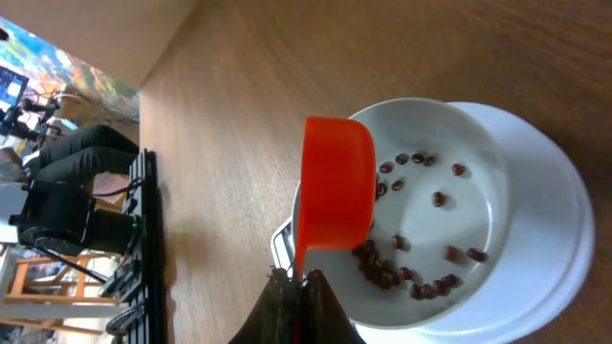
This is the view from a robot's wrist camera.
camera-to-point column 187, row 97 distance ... 24.4 inches.
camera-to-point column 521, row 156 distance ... 6.5 inches.
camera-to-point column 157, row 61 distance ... 33.8 inches.
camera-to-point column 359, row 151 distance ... 4.2 inches.
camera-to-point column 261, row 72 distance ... 18.0 inches.
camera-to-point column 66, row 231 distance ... 15.7 inches.
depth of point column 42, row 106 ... 79.9 inches.
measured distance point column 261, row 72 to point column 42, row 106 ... 90.7 inches.
